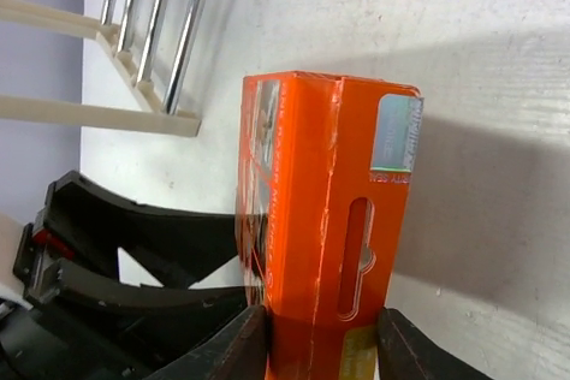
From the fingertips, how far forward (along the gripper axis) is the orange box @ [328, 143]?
16 millimeters
